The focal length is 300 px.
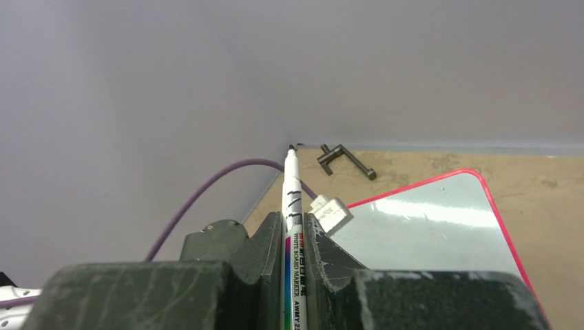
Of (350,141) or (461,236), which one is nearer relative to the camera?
(461,236)

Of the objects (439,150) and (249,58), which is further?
(249,58)

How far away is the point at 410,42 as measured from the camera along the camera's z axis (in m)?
0.59

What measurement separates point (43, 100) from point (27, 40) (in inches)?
4.67

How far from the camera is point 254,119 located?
1000 mm

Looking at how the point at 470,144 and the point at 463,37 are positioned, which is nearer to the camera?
the point at 463,37

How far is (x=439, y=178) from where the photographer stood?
43.2 cm

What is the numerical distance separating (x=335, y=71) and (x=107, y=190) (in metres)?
0.63

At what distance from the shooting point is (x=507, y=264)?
1.230 ft

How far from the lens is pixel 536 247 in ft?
1.57

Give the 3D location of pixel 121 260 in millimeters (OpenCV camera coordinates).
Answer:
(-445, 231, 749)

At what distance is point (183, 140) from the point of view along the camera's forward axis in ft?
2.75

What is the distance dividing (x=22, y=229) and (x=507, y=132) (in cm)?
103.3

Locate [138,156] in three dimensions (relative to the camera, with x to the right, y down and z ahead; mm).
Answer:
(-407, -33, 758)

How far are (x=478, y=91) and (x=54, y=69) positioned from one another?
88.3 centimetres

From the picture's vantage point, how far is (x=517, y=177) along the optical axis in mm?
579

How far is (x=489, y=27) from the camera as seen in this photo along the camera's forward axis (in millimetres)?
495

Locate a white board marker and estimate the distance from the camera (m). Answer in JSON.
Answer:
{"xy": [292, 199], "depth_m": 0.144}
